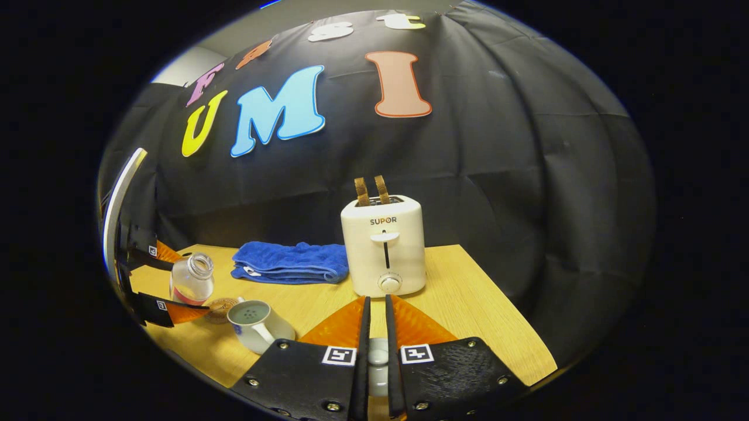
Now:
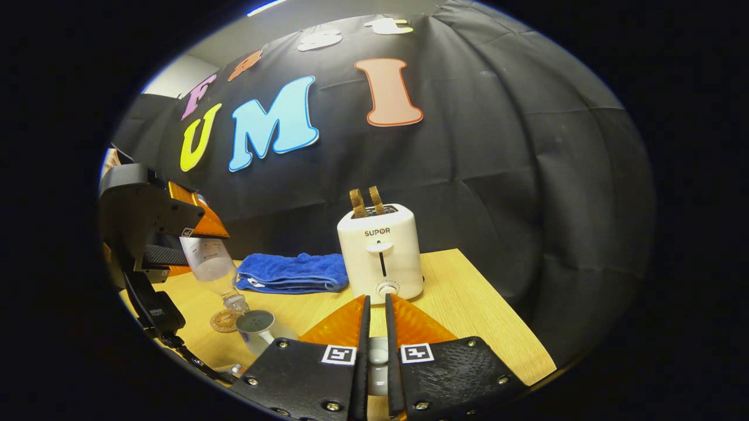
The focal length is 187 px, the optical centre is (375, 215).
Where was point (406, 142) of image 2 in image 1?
[413, 134]
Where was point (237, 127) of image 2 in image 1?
[242, 113]
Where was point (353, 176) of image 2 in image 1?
[358, 165]
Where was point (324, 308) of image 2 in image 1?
[322, 300]
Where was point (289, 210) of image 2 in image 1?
[290, 198]
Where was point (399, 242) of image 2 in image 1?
[404, 233]
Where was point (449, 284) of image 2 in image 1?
[451, 280]
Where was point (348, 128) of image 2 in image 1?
[355, 118]
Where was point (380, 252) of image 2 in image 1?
[385, 242]
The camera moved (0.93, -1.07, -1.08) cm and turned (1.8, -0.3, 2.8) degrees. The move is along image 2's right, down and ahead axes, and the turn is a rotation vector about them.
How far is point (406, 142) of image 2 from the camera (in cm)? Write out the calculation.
In image 1: (413, 134)
Lens distortion: too large to triangulate
Depth: about 45.9 cm
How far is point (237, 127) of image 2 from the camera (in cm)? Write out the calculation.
In image 1: (242, 113)
Lens distortion: too large to triangulate
Depth: about 45.4 cm
